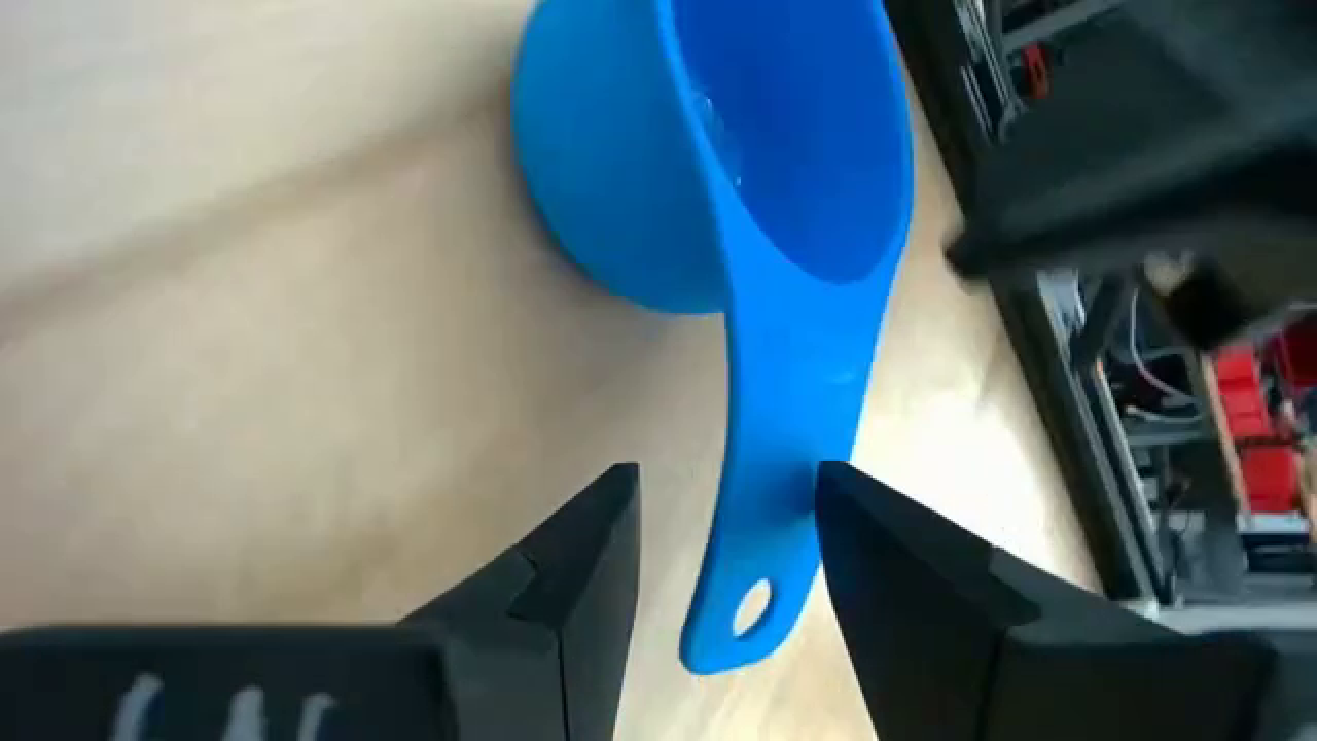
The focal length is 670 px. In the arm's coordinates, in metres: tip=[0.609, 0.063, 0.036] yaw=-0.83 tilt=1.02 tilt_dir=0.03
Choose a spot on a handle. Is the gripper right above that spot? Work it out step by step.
Handle: pixel (778, 464)
Where the gripper would land: (726, 487)
Error right in the picture ≈ -0.003 m
Error up in the picture ≈ 0.001 m
Picture right, in the arm's axes = (cos(yaw), sin(yaw)) = (cos(-0.83), sin(-0.83)) = (0.675, -0.738)
Picture up, in the arm's axes = (-sin(yaw), cos(yaw)) = (0.738, 0.675)
Move = error right · picture right + error up · picture up = -0.003 · (0.675, -0.738) + 0.001 · (0.738, 0.675) = (-0.001, 0.003) m
Target = tip + move = (0.609, 0.063) + (-0.001, 0.003) = (0.608, 0.066) m
Distance to move = √((-0.001)² + 0.003²) = 0.003 m
Lined up (within 0.02 m)? 0.003 < 0.02, so yes
